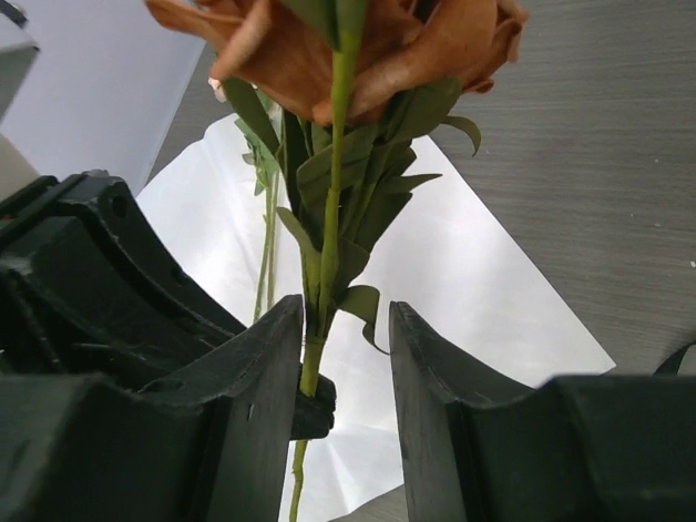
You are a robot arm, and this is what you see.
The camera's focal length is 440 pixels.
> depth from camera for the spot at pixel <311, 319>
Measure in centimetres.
15.0 centimetres
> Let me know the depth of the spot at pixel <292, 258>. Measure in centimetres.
52.3 centimetres
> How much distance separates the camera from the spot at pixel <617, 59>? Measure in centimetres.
43.7 centimetres
